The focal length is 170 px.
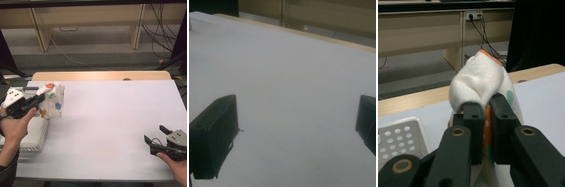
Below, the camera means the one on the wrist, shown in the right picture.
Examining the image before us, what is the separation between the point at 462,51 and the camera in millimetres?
1849

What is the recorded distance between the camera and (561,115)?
42.0cm

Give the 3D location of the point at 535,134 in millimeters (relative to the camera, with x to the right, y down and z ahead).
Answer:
(27, 17, 70)

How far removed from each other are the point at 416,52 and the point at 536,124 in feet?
4.985

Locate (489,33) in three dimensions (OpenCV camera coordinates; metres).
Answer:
(0.189, -0.646, 1.829)

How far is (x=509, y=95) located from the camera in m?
0.127

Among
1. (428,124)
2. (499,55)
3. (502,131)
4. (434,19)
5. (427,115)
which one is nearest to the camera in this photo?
(502,131)

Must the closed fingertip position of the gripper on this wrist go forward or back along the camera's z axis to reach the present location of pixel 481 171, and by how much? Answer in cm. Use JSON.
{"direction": "back", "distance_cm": 2.0}

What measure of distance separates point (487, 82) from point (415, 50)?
167.9 cm

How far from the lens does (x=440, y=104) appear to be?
0.430m

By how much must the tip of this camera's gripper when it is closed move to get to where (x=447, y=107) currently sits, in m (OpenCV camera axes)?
(-0.068, 0.030, 0.309)

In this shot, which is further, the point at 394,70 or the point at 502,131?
the point at 394,70

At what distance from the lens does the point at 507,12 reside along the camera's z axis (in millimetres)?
1770

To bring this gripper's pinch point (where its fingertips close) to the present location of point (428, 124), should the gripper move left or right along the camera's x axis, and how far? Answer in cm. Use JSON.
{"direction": "left", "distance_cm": 10.3}

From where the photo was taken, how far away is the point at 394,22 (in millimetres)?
1416

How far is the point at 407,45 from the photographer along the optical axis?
5.159 feet

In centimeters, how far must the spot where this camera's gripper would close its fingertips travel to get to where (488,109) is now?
1.6

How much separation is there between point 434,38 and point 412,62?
28.37 inches

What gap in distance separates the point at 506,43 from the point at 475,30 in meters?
0.928

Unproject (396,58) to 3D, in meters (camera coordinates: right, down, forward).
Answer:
(-1.018, -0.474, 2.277)

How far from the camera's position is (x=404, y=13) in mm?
1359

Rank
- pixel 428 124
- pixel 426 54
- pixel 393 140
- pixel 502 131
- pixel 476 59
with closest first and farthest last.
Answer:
pixel 502 131
pixel 476 59
pixel 393 140
pixel 428 124
pixel 426 54

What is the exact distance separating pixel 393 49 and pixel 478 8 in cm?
88.5

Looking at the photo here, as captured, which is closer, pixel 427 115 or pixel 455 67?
pixel 427 115

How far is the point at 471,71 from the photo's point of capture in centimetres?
11.2

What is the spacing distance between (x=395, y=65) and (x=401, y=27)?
78.8 centimetres

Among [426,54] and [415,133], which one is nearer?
[415,133]
